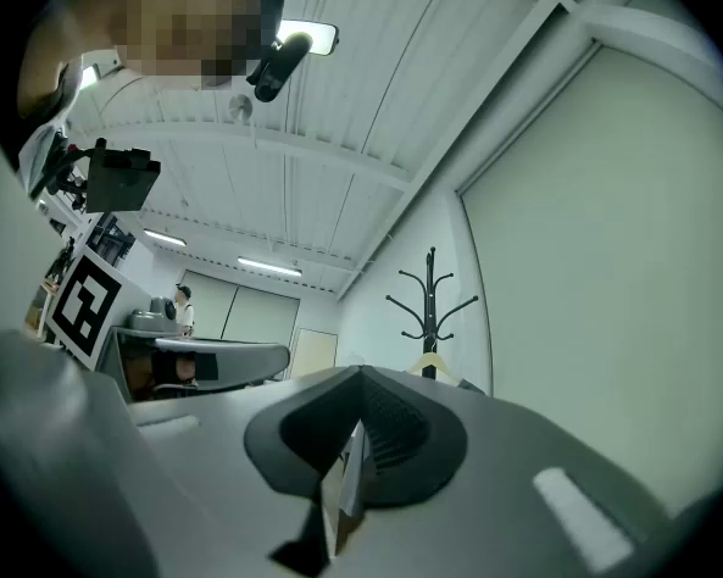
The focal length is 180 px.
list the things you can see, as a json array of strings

["coat stand", "hanger", "black and white square marker", "ceiling lights", "large pale panel", "person in the background", "pixelated patch", "gripper"]

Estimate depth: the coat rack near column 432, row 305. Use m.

0.81m.

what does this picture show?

it's a wide, low view from a gripper camera of a bright room with a white beamed ceiling, a black coat stand and a large pale panel on the right.

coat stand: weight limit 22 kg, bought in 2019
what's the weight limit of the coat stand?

the coat stand's weight limit is 22 kg.

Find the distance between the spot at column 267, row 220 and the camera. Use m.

2.52m.

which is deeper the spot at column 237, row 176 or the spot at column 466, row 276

The spot at column 237, row 176.

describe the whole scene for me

the camera looks up and across a bright indoor space with a white ceiling, beams and strip lights. a black coat stand is near the wall in the middle right, next to a tall pale panel, while a black and white square marker and a person in the background are on the left. dark grey gripper parts fill the bottom, and a patch at the top left is pixelated.

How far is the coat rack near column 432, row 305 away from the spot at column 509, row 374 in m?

0.56m.

